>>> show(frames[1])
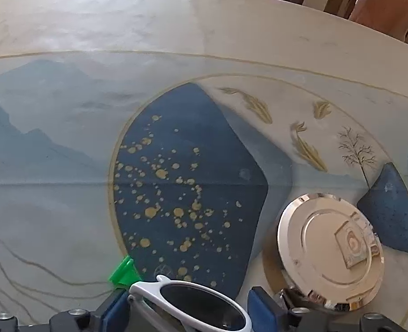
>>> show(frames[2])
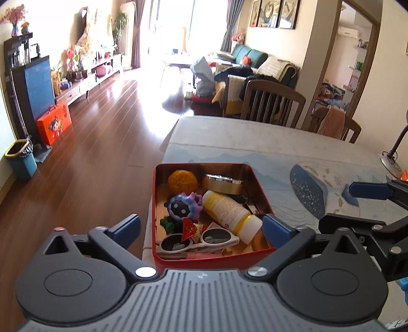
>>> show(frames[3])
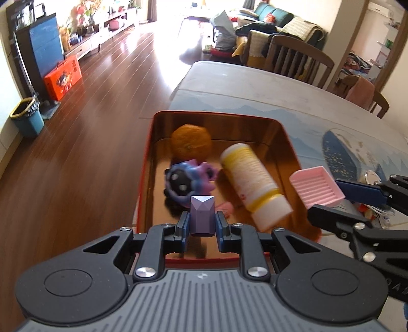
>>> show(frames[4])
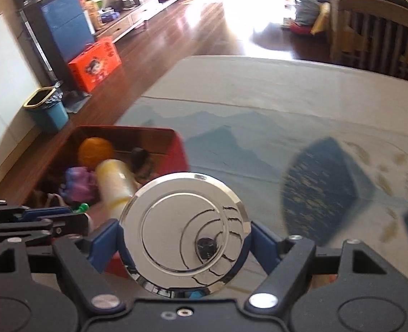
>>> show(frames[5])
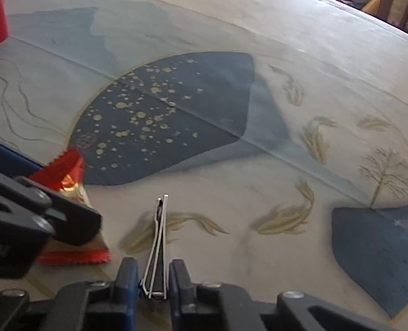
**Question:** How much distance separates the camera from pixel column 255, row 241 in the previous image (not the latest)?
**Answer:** It's 12.1 centimeters away.

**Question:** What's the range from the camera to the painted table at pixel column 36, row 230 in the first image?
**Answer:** Depth: 17.0 centimeters.

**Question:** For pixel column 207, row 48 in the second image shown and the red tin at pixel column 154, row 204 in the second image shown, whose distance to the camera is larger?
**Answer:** Pixel column 207, row 48 in the second image shown, by depth.

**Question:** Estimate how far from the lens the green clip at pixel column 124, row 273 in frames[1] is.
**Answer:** The depth is 16.3 centimeters.

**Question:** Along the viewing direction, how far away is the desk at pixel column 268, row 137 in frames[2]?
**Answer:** 59.0 centimeters.

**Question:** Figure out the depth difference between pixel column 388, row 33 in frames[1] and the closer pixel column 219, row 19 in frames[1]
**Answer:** Roughly 47.5 centimeters farther from the camera.

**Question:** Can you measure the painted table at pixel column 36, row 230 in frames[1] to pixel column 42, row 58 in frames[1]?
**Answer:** I'd say 17.0 centimeters.

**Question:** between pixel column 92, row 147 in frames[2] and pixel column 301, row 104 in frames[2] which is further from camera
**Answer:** Pixel column 92, row 147 in frames[2] is further.

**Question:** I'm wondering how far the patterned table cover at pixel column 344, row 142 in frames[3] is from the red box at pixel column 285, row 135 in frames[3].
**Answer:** Approximately 25.7 centimeters.

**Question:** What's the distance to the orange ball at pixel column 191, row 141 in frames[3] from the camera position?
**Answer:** That's 22.3 centimeters.

